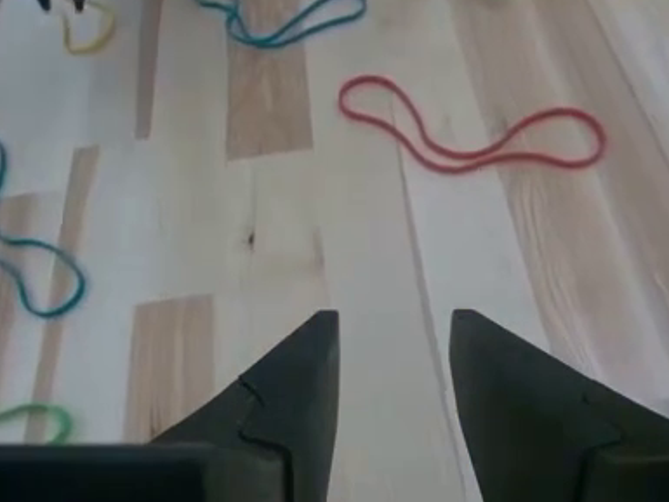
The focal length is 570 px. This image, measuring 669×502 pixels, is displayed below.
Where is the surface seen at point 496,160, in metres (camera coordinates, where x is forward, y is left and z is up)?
(0.273, -0.079, 0.044)

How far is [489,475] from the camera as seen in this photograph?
87mm

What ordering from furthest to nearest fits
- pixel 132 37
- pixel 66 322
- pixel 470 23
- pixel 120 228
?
pixel 132 37, pixel 470 23, pixel 120 228, pixel 66 322

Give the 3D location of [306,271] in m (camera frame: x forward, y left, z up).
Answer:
(0.260, 0.013, -0.009)

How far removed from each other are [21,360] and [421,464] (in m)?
0.184

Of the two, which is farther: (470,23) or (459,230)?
(470,23)

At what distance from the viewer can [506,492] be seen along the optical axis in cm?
8.0

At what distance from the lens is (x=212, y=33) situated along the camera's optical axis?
0.345m

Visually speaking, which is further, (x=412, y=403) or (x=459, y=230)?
(x=459, y=230)

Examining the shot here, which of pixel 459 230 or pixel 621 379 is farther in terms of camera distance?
pixel 459 230

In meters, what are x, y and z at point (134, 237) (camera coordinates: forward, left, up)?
(0.283, 0.100, 0.007)

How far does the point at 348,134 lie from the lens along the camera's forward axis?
0.964 ft

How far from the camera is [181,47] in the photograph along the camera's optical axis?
34.3 centimetres

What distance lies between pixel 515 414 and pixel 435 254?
0.181 m

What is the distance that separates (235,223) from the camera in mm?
278

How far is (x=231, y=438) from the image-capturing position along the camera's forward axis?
61mm

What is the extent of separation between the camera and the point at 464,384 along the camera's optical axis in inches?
3.79

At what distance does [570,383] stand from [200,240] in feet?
0.736

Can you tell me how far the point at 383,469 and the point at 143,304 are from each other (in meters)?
0.131

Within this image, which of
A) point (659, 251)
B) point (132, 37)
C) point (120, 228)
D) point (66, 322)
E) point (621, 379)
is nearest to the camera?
point (621, 379)

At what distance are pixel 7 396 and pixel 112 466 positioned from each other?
0.847 feet

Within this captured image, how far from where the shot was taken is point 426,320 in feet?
0.791

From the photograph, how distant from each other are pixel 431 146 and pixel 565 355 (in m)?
0.117
